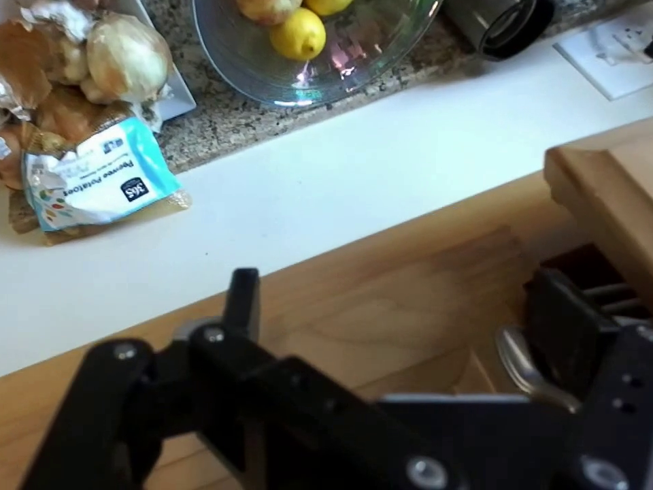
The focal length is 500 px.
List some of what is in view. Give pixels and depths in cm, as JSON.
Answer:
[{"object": "blue-and-white potato bag", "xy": [103, 173], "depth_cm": 57.0}]

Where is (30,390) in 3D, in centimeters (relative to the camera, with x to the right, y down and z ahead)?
(-11.6, 5.7, 19.0)

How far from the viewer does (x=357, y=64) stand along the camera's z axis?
1.899 feet

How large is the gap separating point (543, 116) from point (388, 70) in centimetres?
20.4

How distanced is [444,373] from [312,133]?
537 mm

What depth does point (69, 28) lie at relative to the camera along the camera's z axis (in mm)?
513

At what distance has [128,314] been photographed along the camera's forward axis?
0.570 m

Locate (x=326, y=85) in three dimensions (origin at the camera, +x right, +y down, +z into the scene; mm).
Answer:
(-1, -196, 615)

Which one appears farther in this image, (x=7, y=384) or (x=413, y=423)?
(x=7, y=384)

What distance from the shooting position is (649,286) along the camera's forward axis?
14.4 centimetres

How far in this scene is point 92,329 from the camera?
56.6 centimetres

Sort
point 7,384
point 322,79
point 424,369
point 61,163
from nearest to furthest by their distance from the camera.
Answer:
point 424,369 → point 7,384 → point 61,163 → point 322,79

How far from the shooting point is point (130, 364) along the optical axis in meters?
0.101

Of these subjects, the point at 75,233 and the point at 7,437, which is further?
the point at 75,233

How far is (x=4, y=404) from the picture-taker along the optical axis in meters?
0.186

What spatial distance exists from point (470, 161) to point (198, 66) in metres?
0.372

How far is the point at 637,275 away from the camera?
0.482 ft

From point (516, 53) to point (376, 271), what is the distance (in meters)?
0.568
